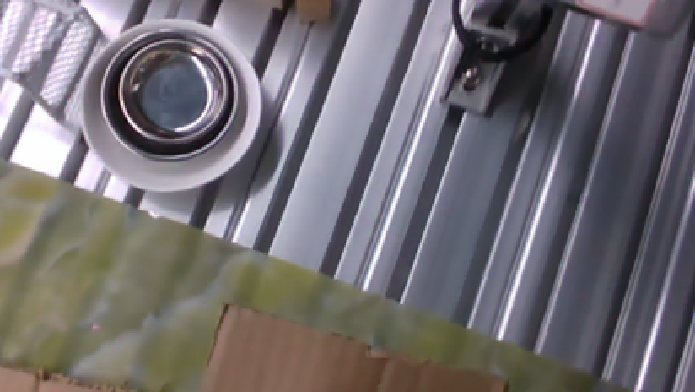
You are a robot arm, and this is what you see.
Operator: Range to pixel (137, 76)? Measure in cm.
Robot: approximately 41.7 centimeters
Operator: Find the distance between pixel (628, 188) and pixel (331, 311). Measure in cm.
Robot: approximately 18.2 centimeters
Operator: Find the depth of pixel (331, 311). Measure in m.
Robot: approximately 0.413 meters
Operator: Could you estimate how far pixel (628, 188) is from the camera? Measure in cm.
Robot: approximately 44.3 centimeters
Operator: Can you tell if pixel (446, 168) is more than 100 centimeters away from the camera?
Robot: no
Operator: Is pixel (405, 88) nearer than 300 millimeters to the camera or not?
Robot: no
